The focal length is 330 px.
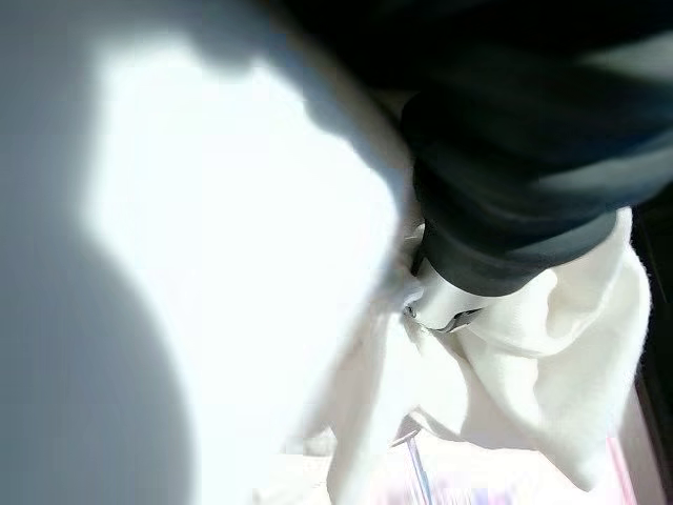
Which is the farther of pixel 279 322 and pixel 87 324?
pixel 279 322

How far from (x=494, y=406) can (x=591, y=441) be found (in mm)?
26

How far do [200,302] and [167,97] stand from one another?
1.80 inches

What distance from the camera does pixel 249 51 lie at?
0.221 feet

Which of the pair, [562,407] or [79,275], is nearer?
[79,275]

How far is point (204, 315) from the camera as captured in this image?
8.0 cm

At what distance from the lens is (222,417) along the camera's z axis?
0.272 ft

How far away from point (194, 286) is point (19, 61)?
0.051 metres

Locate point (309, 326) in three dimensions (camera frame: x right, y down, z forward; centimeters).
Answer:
(-1.0, 1.6, 9.3)

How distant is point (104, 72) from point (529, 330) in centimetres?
11.0

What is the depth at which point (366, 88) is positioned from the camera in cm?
7.1

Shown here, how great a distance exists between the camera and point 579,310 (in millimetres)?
86

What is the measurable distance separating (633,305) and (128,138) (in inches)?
5.24

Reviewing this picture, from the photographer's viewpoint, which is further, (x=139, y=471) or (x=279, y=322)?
(x=279, y=322)

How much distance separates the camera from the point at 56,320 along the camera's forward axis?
64 millimetres

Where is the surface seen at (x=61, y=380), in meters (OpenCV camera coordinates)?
(-0.056, 0.022, 0.065)

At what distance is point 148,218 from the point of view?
0.070 meters

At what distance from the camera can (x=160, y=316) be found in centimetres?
7.4

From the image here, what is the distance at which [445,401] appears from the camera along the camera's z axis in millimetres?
97

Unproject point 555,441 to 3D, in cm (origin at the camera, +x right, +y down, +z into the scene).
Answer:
(6.0, 4.8, 9.3)

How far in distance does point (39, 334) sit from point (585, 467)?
13.5cm
